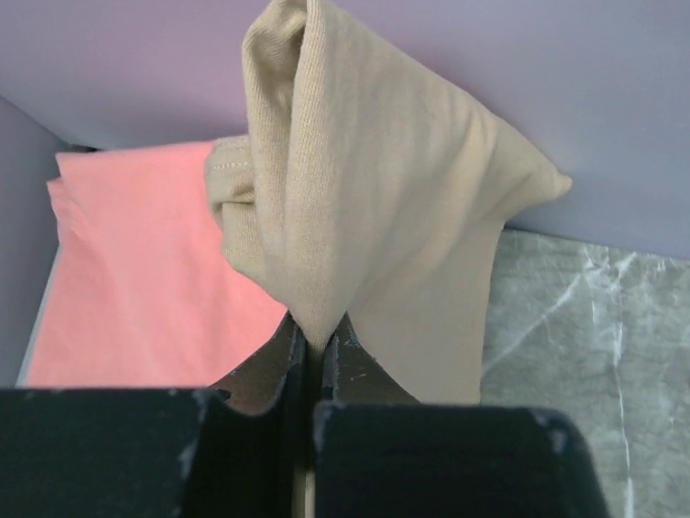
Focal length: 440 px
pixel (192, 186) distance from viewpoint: 0.30 m
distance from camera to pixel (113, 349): 0.29 m
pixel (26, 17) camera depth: 0.24 m
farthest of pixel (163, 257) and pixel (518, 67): pixel (163, 257)
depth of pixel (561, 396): 0.32 m
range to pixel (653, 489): 0.31 m
